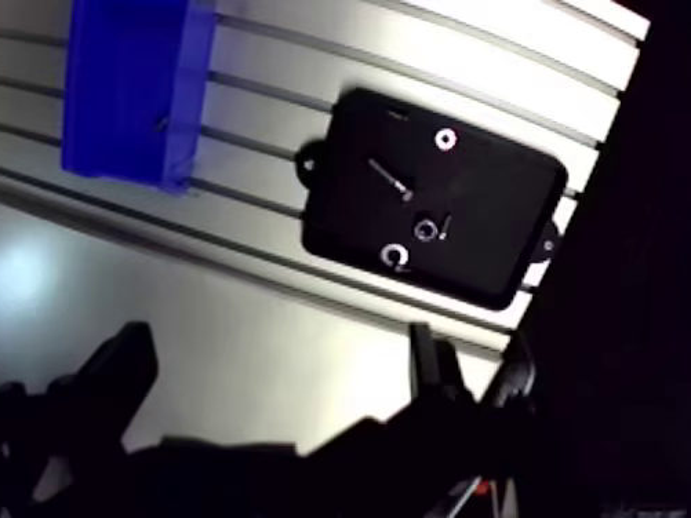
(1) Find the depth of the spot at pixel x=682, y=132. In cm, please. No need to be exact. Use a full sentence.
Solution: Relative to the camera, the spot at pixel x=682, y=132 sits at a depth of 123 centimetres.
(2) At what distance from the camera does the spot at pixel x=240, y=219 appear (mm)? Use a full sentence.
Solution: The camera sees the spot at pixel x=240, y=219 at a depth of 480 millimetres.
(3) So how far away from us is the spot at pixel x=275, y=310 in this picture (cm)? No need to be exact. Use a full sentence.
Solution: Along the camera's viewing axis, the spot at pixel x=275, y=310 is 50 centimetres out.
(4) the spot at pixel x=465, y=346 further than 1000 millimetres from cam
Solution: nope
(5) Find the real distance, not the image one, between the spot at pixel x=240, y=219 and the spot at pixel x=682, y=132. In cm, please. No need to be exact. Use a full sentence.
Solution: A straight line from the spot at pixel x=240, y=219 to the spot at pixel x=682, y=132 would be 132 centimetres long.
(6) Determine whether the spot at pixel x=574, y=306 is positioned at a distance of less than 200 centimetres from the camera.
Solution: yep
